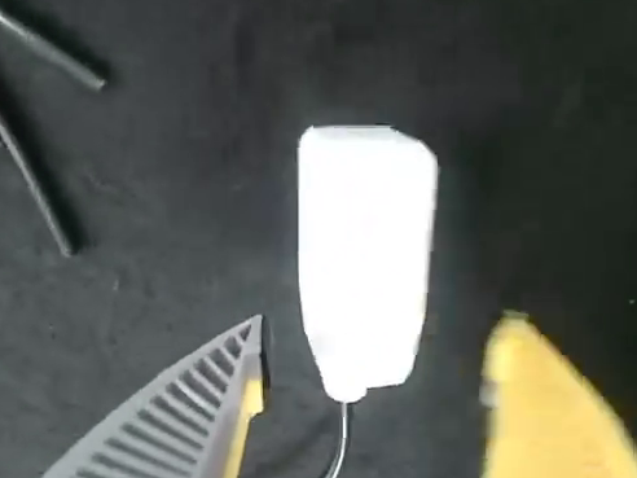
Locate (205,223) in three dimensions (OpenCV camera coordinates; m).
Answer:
(-0.027, -0.004, 0.141)

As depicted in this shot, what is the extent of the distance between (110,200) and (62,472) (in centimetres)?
7.4

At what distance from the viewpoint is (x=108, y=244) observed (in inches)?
5.69

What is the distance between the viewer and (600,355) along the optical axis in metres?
0.14

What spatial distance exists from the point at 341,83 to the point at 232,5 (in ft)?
0.09

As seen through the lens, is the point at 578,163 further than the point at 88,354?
No

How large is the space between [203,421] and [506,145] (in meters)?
0.09

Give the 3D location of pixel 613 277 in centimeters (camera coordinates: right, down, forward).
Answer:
(6.7, 0.9, 13.6)

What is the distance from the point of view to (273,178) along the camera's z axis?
5.35 inches

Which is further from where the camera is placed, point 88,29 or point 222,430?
point 88,29

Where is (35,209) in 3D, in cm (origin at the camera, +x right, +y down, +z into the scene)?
(-7.0, -0.7, 14.3)

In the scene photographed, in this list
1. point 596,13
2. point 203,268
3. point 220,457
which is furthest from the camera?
point 203,268

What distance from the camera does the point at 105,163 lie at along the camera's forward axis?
0.14m

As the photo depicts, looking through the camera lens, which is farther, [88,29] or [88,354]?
[88,354]

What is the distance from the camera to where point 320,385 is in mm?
150

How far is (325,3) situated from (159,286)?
0.08m

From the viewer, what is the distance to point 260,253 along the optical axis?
0.14 m

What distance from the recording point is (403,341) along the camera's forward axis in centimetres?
12.2

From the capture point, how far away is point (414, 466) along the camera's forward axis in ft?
0.51

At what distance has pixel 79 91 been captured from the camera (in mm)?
134

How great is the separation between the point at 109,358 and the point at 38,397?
2.5 cm

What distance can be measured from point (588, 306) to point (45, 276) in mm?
132

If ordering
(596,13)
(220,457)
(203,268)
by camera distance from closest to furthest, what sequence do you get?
(220,457)
(596,13)
(203,268)
